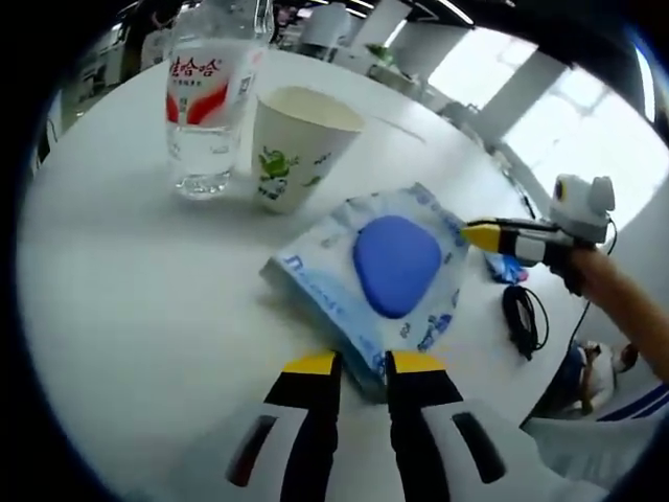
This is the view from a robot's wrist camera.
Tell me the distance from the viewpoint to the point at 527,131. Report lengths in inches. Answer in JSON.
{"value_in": 66.0}

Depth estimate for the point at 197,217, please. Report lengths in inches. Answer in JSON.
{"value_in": 4.9}

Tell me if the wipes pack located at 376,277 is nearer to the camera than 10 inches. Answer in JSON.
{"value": true}

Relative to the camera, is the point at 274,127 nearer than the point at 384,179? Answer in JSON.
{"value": true}

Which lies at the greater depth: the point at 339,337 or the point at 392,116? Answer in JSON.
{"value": "point at 392,116"}

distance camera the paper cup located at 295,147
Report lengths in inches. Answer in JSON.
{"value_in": 4.3}

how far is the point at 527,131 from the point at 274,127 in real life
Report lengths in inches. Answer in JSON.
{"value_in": 115.4}

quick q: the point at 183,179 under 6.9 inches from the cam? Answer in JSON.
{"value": true}

